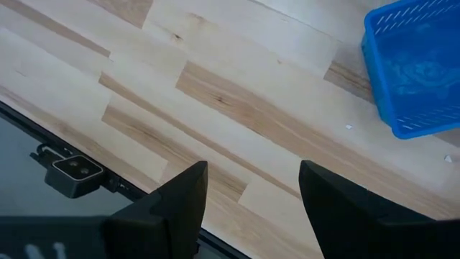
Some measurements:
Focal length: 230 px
- what's the in-plane offset to the blue basket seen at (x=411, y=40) from the tool tip's line
A: left: 7.0 in, then down: 2.3 in B: left: 7.0 in, then up: 2.3 in C: right: 7.0 in, then down: 2.3 in D: right: 7.0 in, then up: 2.3 in
- D
- gripper pushed 4 in where it points... still short of the blue basket?
A: Yes B: No
- A
